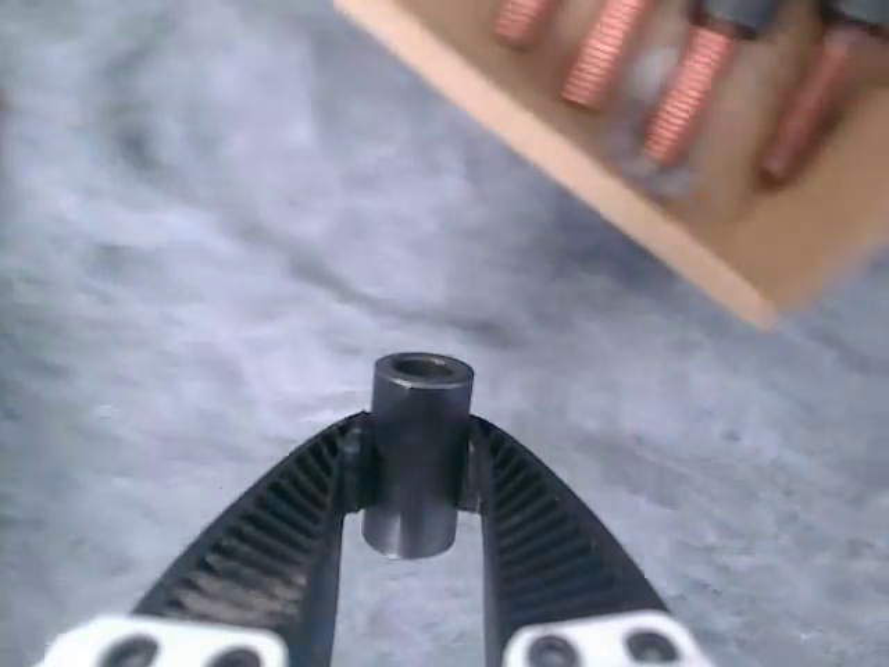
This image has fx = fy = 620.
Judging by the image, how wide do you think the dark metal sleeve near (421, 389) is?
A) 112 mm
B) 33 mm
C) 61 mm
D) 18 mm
D
